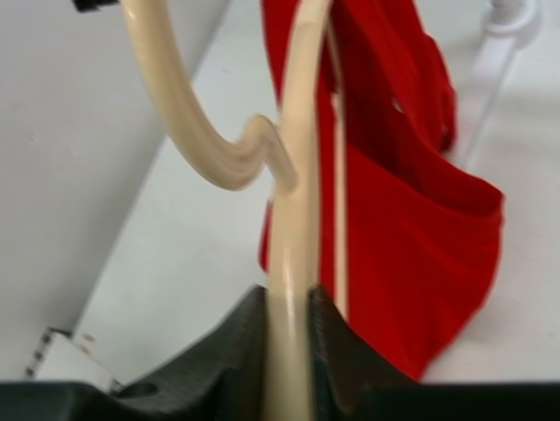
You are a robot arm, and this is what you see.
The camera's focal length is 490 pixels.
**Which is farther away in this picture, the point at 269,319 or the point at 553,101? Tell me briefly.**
Looks like the point at 553,101.

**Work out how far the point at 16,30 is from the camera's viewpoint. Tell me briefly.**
Looks like 717 millimeters.

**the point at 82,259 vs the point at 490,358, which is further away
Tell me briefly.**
The point at 82,259, by depth.

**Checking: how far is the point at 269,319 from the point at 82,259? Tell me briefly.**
Around 800 millimeters, point to point.

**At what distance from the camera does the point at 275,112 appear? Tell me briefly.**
Roughly 712 millimeters.

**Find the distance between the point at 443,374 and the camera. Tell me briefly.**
It's roughly 422 millimeters from the lens.

